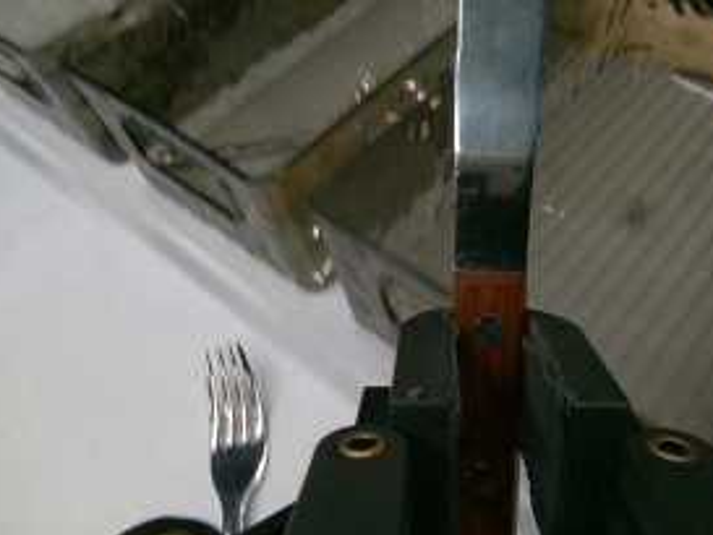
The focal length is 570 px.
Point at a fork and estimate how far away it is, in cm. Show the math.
Location: (238, 424)
Opposite edges: (213, 443), (265, 440)
Size in the image = √((265 - 213)² + (443 - 440)²) = 52 px
True size ≈ 2.3 cm
Distance from the camera = focal length × true size / size in the image = 570 × 2.3 / 52 = 25.2 cm
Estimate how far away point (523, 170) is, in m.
0.087
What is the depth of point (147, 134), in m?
0.262
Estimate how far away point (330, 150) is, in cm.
22.8
